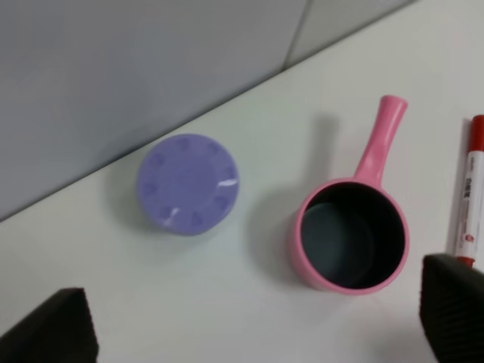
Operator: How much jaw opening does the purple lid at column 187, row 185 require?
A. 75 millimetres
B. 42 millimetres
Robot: A
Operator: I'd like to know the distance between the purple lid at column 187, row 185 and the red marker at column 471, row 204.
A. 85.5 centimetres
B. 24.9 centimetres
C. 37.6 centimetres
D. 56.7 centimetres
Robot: B
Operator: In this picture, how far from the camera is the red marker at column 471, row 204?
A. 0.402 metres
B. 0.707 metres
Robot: A
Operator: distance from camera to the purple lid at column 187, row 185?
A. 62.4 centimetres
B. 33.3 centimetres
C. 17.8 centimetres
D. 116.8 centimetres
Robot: B
